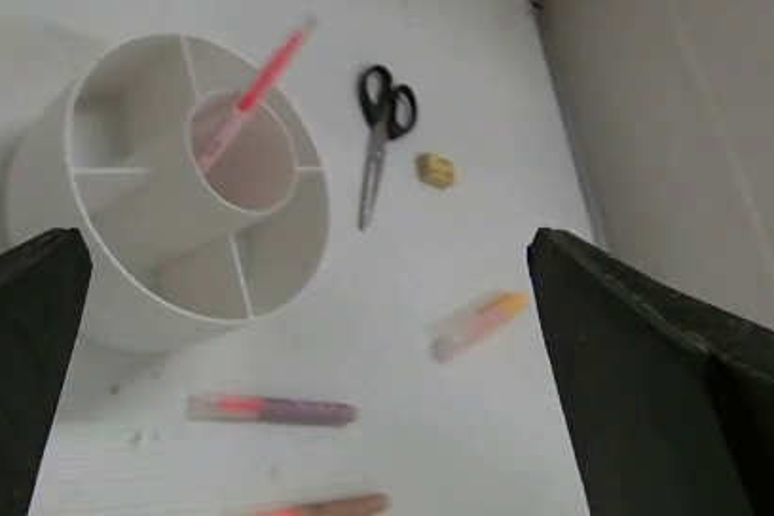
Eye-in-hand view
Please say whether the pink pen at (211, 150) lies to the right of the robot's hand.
no

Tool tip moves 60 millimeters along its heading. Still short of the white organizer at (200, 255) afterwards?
yes

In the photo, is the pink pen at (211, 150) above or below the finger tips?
In the photo, the pink pen at (211, 150) is above the finger tips.

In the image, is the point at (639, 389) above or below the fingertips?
The point at (639, 389) appears below the fingertips in the image.

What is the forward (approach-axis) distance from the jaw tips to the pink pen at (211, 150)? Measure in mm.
The approach-axis offset between the TCP and the pink pen at (211, 150) is 144 millimeters.

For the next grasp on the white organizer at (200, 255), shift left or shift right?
With the gripper as reference, the white organizer at (200, 255) sits to the left.

